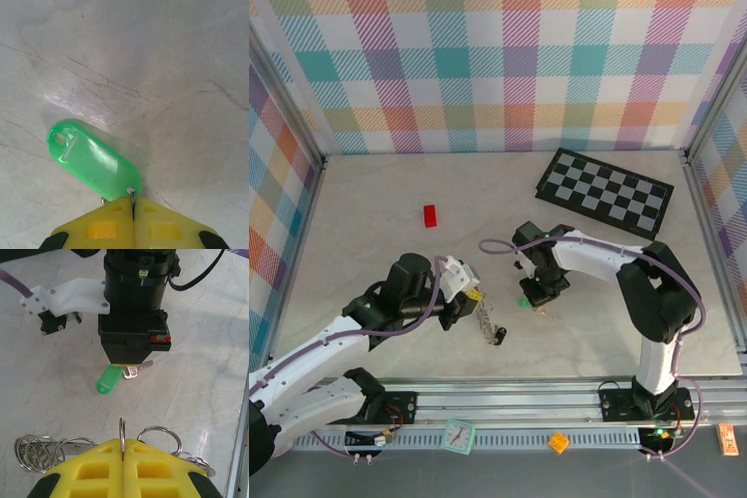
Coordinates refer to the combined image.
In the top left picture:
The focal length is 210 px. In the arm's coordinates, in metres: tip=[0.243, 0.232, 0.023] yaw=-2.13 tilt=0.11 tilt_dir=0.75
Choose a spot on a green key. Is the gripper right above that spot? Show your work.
Green key: at (94, 161)
Going straight down, the gripper lands at: (135, 194)
Offset right in the image: about -0.018 m
Offset up in the image: about 0.017 m
Image right, in the arm's axes = (cos(yaw), sin(yaw)) = (cos(-2.13), sin(-2.13)) = (-0.531, -0.848)
Image up, in the arm's axes = (-sin(yaw), cos(yaw)) = (0.848, -0.531)
Move = offset right * image right + offset up * image up = -0.018 * (-0.531, -0.848) + 0.017 * (0.848, -0.531) = (0.024, 0.006) m
Target = tip + move = (0.243, 0.232) + (0.024, 0.006) = (0.267, 0.238) m
Distance to move = sqrt(0.024^2 + 0.006^2) = 0.025 m
Lined up (within 0.02 m)? 0.025 >= 0.02, so no
